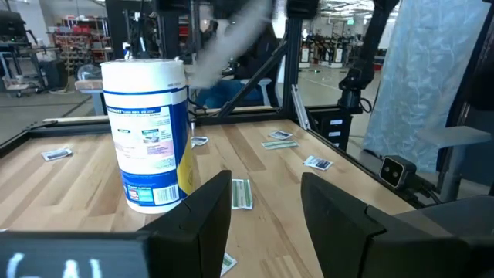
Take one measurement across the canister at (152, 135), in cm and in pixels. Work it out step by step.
Real span ≈ 10.3 cm
Edge pixels: (113, 140), (189, 131)
Apparent span = sqrt((189 - 113)^2 + (140 - 131)^2) = 77 px
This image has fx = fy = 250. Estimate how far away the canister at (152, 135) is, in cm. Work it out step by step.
Depth = focal length * real span / apparent span = 250 * 10.3 / 77 = 33.4 cm
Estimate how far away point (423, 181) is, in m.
0.42
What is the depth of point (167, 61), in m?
0.31
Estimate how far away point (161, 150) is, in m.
0.34
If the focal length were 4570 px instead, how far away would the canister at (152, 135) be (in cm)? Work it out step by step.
Depth = focal length * real span / apparent span = 4570 * 10.3 / 77 = 611.3 cm
